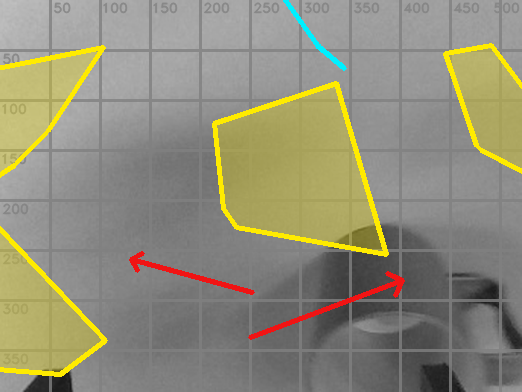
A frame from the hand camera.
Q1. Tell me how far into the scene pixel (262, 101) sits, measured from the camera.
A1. Around 12.4 inches.

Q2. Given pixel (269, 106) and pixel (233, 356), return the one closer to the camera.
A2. Closer: pixel (269, 106)

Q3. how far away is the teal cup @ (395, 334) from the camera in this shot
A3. Its depth is about 13.0 inches.

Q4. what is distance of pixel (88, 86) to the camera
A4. 12.5 inches from the camera.

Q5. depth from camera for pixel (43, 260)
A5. About 14.2 inches from the camera.

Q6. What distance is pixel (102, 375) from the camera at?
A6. 15.2 inches or so.

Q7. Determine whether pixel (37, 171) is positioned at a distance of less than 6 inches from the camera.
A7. No

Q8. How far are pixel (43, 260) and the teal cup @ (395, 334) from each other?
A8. 8.3 inches

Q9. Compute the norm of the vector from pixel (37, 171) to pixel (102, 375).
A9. Around 5.5 inches.

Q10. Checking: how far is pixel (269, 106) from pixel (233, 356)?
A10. Roughly 6.2 inches in a straight line.

